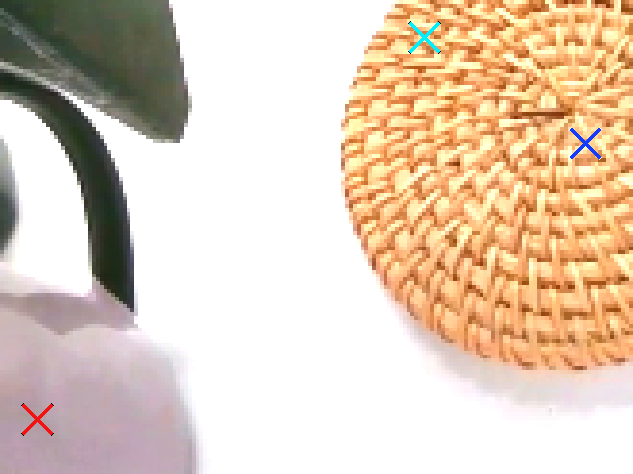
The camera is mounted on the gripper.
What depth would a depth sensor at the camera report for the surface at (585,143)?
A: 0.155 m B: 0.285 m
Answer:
A
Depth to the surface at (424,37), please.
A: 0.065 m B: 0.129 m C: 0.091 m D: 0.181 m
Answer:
D
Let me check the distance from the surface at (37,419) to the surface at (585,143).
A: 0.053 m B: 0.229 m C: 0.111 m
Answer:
C
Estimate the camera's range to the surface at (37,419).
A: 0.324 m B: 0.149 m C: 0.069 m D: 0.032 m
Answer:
B
